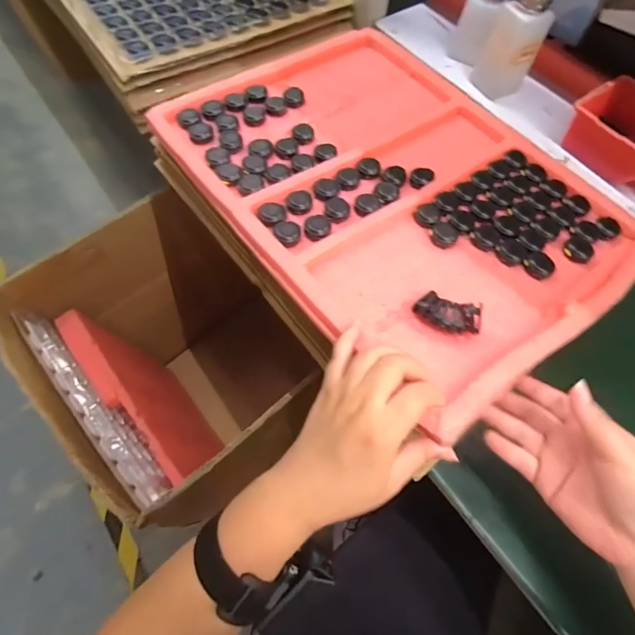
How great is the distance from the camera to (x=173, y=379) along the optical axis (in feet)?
3.500

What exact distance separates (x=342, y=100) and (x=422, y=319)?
1.153 ft

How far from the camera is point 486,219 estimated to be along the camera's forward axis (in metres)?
0.437

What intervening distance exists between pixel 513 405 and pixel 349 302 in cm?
16.8

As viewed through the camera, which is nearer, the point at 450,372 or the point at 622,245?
the point at 450,372

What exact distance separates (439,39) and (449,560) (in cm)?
73.4

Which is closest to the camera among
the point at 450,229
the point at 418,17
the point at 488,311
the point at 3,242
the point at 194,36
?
the point at 488,311

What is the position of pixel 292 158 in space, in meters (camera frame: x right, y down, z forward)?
(-0.029, -0.191, 0.461)

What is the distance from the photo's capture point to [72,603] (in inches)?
38.77

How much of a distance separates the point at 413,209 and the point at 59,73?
174.1cm

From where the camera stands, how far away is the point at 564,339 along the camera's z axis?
1.138 feet

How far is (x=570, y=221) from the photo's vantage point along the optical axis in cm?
44.5

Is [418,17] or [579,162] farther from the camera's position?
[418,17]

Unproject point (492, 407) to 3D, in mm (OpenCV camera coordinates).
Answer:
(146, 73, 336)

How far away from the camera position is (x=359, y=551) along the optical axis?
52.4 cm

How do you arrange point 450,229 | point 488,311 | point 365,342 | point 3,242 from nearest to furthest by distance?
point 365,342 → point 488,311 → point 450,229 → point 3,242

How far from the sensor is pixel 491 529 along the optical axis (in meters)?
0.383

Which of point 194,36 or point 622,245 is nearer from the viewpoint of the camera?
point 622,245

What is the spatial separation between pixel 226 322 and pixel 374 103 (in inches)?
31.13

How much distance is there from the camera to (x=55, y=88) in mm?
1458

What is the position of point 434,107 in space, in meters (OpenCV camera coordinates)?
(0.163, -0.292, 0.525)

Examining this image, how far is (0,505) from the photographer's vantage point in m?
1.078

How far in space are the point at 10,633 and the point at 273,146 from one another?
1188 millimetres
